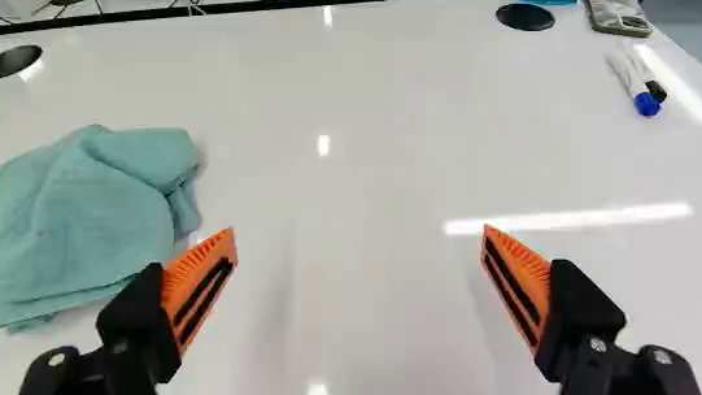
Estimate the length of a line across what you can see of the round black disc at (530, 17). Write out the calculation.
True size ≈ 8.9 cm
Opposite edges: (497, 17), (553, 17)
Apparent size = 553 - 497 = 56 px
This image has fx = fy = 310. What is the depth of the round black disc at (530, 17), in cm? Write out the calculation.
Distance = focal length · true size / apparent size = 310 · 8.9 / 56 = 49.3 cm
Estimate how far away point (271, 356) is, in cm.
22.0
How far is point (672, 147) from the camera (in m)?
0.328
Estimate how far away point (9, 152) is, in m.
0.356
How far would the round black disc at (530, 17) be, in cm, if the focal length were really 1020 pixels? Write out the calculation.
Distance = focal length · true size / apparent size = 1020 · 8.9 / 56 = 162.1 cm
